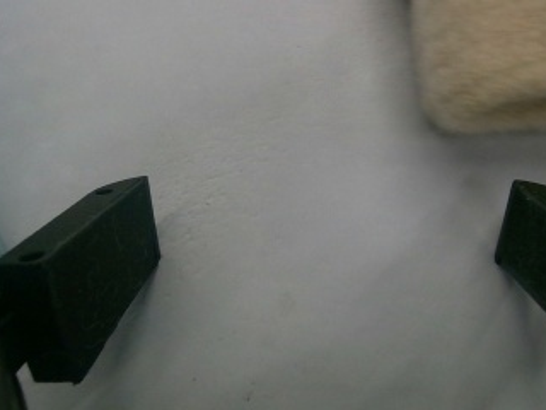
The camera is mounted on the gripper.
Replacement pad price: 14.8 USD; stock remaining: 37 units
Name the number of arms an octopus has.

An octopus has eight arms.

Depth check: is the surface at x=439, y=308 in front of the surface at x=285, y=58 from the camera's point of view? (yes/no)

Yes

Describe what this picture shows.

Two dark gripper fingers are held open over a plain pale grey surface, with part of a fuzzy beige item visible in the upper right corner.

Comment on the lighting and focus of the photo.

The lighting is dim and soft, and the image is slightly blurry.

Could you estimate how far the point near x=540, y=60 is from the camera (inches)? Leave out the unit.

3.5

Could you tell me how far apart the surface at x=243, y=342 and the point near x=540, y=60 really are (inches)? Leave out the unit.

4.0

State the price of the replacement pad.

The replacement pad costs 14.8 USD.

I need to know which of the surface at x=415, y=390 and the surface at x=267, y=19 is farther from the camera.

surface at x=267, y=19

